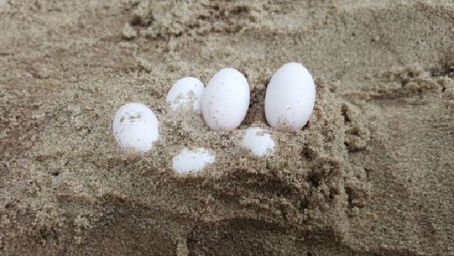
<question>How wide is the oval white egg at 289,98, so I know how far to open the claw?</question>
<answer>22 mm</answer>
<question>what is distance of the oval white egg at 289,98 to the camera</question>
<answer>267 mm</answer>
